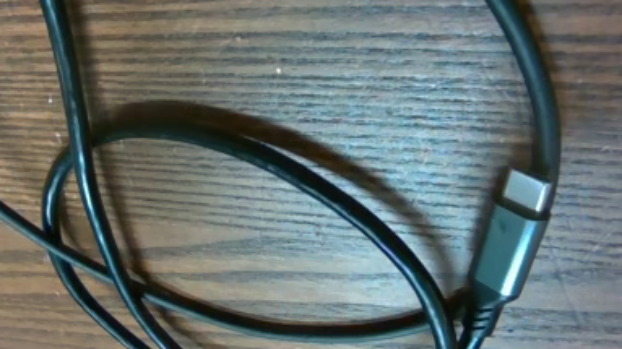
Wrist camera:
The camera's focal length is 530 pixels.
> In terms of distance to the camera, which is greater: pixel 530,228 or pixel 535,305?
pixel 535,305
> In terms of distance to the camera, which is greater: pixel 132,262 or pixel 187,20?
pixel 132,262
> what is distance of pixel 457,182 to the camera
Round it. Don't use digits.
twelve centimetres
